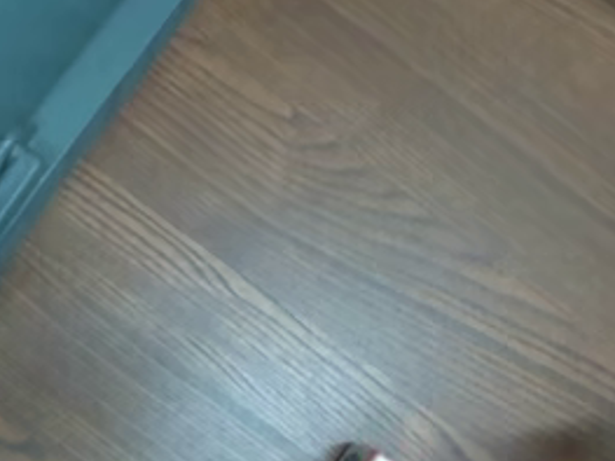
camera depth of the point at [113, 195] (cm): 51
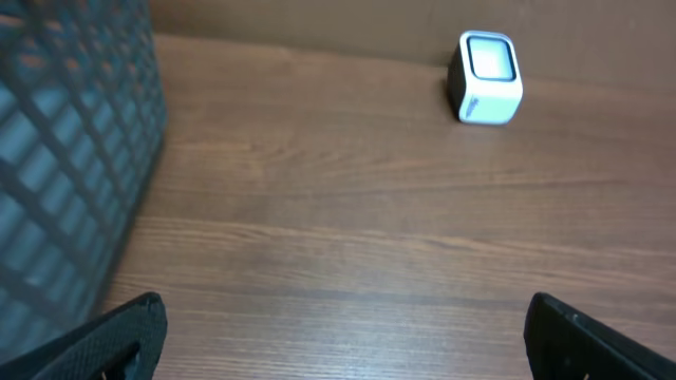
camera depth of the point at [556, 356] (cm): 8
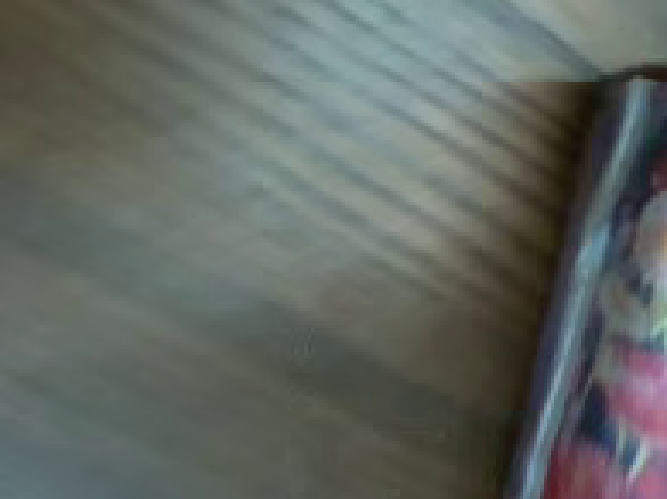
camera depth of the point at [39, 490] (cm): 18
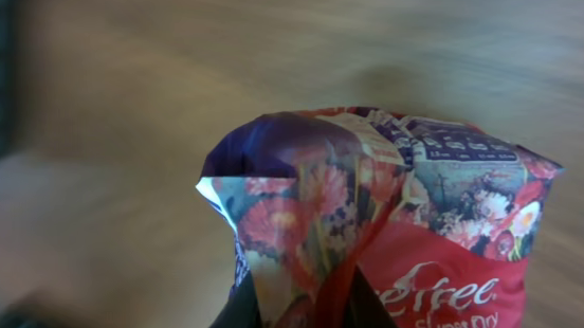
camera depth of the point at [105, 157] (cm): 34
